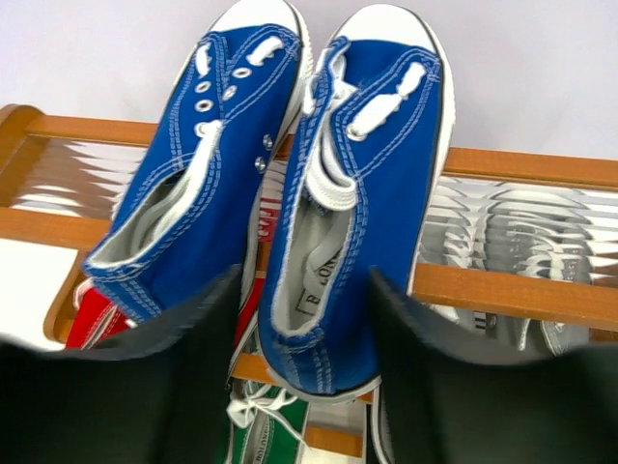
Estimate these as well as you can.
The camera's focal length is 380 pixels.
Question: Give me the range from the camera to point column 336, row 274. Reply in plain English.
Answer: Its depth is about 14.4cm.

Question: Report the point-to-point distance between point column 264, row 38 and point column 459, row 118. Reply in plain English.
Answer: 30.3cm

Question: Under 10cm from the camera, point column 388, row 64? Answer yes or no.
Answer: No

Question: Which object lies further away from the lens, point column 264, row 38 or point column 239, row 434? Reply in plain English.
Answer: Point column 239, row 434 is the farther one.

